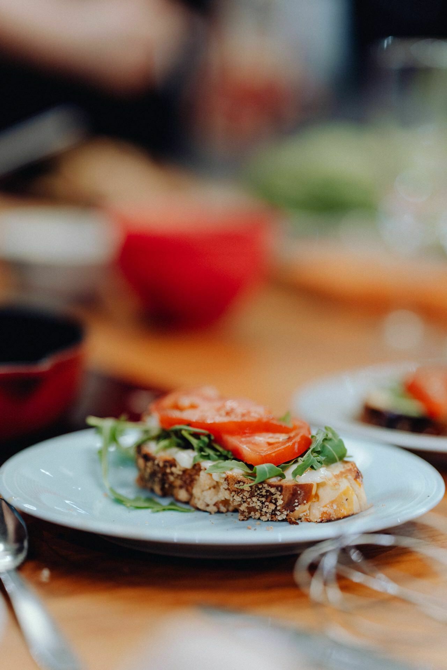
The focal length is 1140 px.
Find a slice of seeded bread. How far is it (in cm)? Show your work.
Location: (257, 497)
Edges: (139, 477), (366, 501)
Apparent size = sqrt((366 - 139)^2 + (501 - 477)^2) = 228 px
Actual size: about 10.5 cm
Distance = focal length * actual size / apparent size = 1140 * 10.5 / 228 = 52.5 cm
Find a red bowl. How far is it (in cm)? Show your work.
Location: (193, 259)
Edges: (122, 270), (266, 246)
Apparent size = sqrt((266 - 122)^2 + (270 - 246)^2) = 146 px
Actual size: about 13.3 cm
Distance = focal length * actual size / apparent size = 1140 * 13.3 / 146 = 103.8 cm
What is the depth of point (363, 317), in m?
1.116
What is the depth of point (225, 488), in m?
0.530
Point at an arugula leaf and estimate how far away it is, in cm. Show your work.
Location: (112, 439)
Edges: (96, 417), (153, 511)
Apparent size = sqrt((153 - 96)^2 + (511 - 417)^2) = 110 px
Actual size: about 5.7 cm
Distance = focal length * actual size / apparent size = 1140 * 5.7 / 110 = 59.1 cm
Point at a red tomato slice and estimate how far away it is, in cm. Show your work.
Location: (215, 413)
Edges: (151, 404), (291, 427)
Apparent size = sqrt((291 - 151)^2 + (427 - 404)^2) = 142 px
Actual size: about 7.0 cm
Distance = focal length * actual size / apparent size = 1140 * 7.0 / 142 = 56.2 cm
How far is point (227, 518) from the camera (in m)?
0.534
